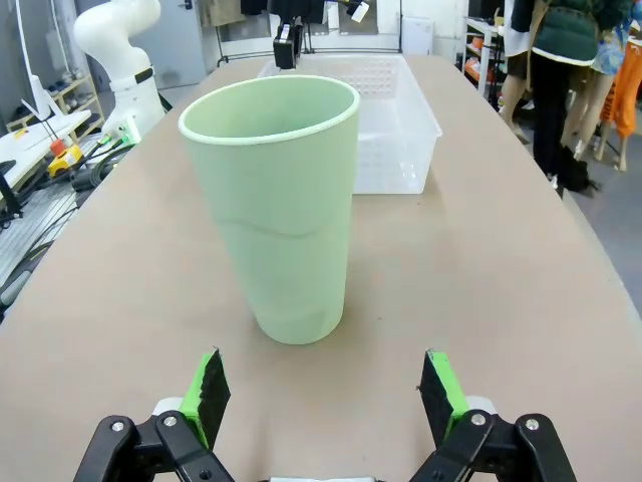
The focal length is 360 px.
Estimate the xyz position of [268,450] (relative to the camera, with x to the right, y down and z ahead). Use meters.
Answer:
(-0.032, 0.116, 0.194)

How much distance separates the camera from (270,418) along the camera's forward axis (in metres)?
0.209

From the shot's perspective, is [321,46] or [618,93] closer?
[618,93]

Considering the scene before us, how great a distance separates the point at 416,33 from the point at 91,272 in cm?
383.0

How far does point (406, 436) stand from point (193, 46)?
3965mm

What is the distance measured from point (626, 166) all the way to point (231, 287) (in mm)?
3018

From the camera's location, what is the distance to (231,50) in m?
3.508

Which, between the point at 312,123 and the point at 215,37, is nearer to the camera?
the point at 312,123

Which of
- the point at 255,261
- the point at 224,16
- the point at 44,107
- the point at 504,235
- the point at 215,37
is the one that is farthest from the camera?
the point at 215,37

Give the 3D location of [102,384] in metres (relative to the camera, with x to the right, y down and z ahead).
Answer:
(-0.163, 0.096, 0.225)

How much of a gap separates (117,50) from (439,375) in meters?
0.859

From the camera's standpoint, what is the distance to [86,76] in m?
2.507

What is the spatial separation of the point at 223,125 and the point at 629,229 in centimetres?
222.7

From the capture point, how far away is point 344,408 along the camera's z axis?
21.1cm

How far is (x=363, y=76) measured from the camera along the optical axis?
519mm

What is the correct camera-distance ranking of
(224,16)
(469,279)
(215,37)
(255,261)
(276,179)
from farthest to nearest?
(215,37), (224,16), (469,279), (255,261), (276,179)

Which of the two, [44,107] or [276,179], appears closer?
[276,179]

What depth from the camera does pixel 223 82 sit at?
71.5cm

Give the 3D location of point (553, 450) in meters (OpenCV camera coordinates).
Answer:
(0.059, 0.049, 0.069)

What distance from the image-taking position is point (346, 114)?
0.470 ft

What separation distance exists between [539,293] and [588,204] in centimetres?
199.5

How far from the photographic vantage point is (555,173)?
1737mm

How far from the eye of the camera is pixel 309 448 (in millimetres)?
193
